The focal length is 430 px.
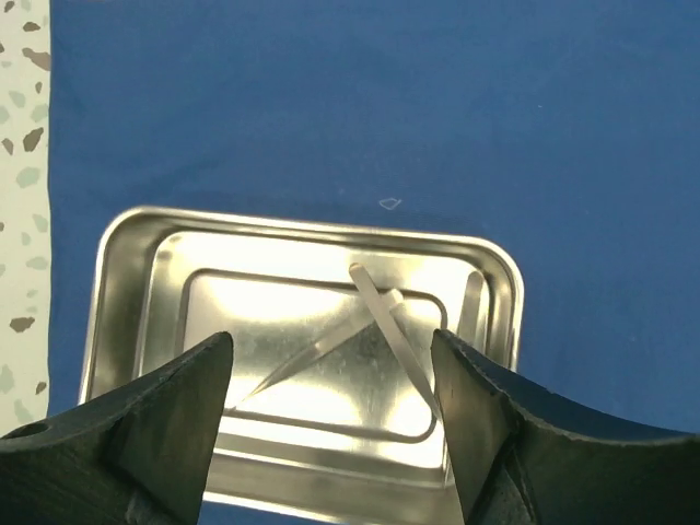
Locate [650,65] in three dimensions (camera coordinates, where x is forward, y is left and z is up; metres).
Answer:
(0.259, -0.180, 0.124)

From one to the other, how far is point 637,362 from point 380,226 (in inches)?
6.86

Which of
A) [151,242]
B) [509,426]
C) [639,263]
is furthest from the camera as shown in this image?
[151,242]

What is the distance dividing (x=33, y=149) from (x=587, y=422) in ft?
1.240

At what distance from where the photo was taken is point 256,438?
10.79 inches

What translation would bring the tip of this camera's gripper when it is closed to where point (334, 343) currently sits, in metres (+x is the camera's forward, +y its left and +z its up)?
(0.124, 0.006, -0.025)

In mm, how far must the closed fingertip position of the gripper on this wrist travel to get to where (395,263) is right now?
129

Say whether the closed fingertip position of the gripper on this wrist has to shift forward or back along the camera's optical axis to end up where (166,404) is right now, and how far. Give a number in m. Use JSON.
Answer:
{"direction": "back", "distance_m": 0.055}

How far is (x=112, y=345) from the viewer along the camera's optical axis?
0.871 feet

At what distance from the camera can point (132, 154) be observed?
0.963 ft

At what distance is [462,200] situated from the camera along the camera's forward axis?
0.268 meters

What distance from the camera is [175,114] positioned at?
29.2 cm

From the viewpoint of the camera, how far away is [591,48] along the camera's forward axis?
26.4 centimetres

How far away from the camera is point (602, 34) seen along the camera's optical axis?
0.264 metres

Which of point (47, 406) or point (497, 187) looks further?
point (47, 406)

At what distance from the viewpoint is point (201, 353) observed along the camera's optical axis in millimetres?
118

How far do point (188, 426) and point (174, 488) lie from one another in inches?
0.56

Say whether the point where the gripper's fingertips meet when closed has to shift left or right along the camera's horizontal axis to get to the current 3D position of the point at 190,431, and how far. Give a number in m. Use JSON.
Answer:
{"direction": "left", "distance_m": 0.034}

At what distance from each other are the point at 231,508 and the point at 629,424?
10.62 inches

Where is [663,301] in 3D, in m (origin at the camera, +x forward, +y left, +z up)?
(0.252, -0.183, -0.021)

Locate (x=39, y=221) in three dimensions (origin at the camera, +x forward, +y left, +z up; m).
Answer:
(0.303, 0.228, 0.032)

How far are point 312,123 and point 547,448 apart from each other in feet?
0.837

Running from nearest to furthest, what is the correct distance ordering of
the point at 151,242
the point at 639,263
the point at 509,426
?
the point at 509,426, the point at 639,263, the point at 151,242

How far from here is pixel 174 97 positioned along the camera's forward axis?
0.293 m

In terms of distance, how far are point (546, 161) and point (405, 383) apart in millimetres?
163

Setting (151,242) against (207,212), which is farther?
(151,242)

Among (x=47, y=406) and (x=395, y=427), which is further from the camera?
(x=47, y=406)
